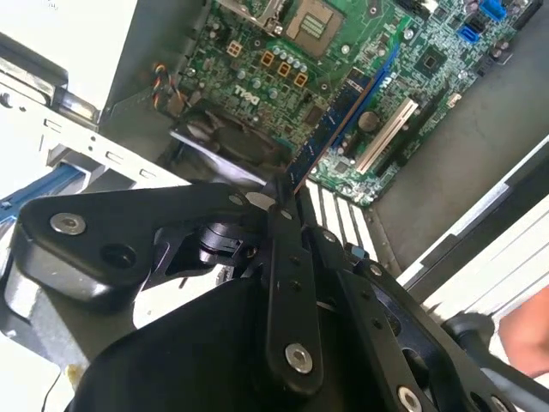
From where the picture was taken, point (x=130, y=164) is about 20.8 centimetres away.
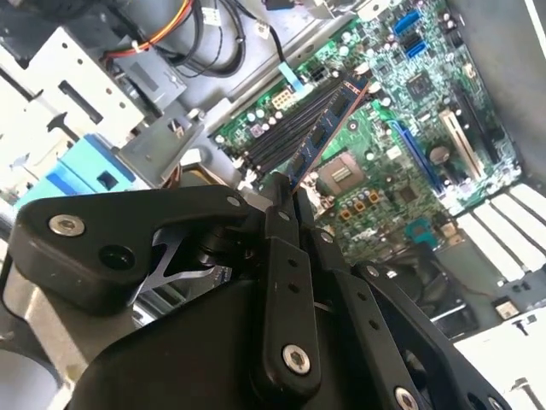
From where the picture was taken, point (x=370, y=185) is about 37.7 centimetres away.
